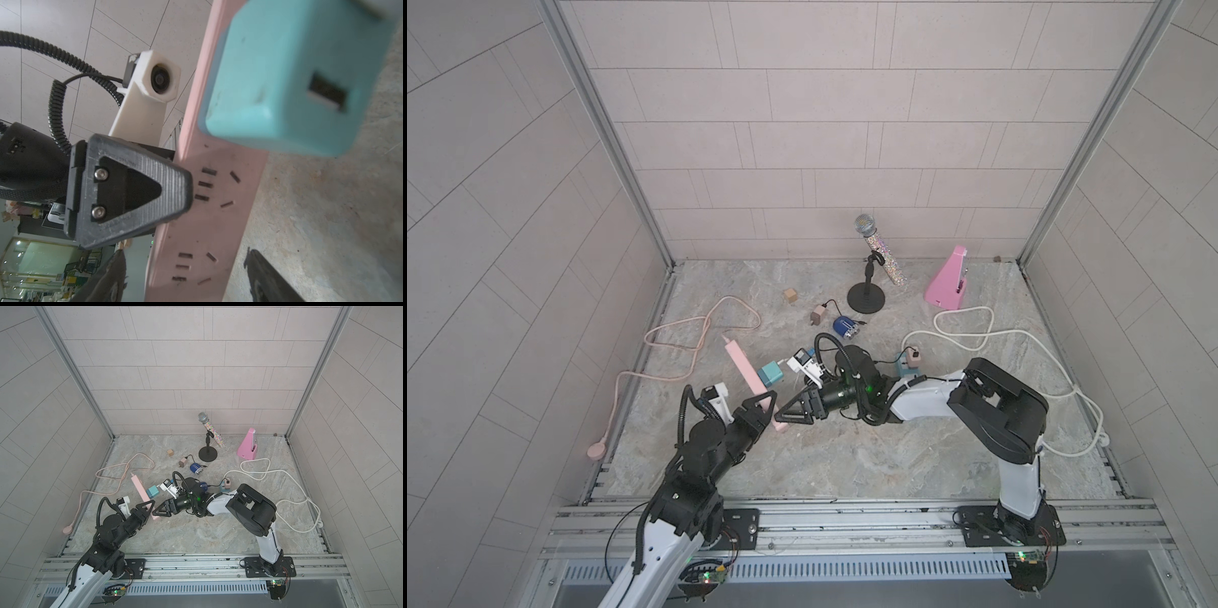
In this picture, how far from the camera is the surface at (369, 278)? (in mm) 120mm
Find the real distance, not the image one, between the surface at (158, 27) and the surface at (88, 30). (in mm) 162mm
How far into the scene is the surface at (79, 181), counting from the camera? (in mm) 114mm
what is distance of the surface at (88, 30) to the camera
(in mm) 386mm
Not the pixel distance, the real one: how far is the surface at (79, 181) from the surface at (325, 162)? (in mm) 209mm
